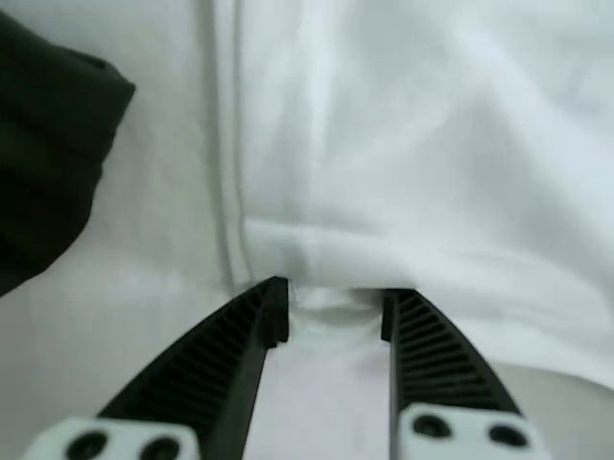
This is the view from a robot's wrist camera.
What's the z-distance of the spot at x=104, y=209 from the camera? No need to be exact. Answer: 11 cm from the camera.
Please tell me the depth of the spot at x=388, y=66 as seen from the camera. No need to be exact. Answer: That's 10 cm.
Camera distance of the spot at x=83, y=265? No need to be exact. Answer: Maybe 12 cm.
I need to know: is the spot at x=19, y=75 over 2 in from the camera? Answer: yes
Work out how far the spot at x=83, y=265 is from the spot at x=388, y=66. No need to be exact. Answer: I get 10 cm.
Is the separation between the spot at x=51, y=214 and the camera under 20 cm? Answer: yes
